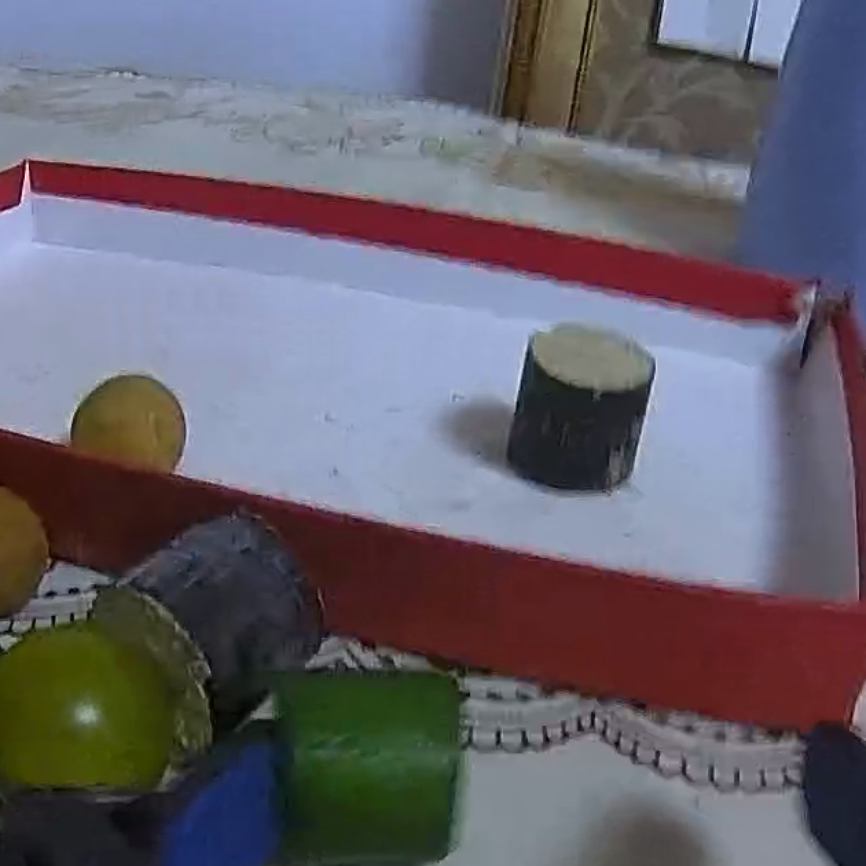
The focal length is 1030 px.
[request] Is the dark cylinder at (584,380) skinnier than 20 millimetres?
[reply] No
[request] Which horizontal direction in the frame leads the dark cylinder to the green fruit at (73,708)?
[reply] Left
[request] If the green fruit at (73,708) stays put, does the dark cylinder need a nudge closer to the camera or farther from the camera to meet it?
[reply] Closer
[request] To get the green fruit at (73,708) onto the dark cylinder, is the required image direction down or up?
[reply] Up
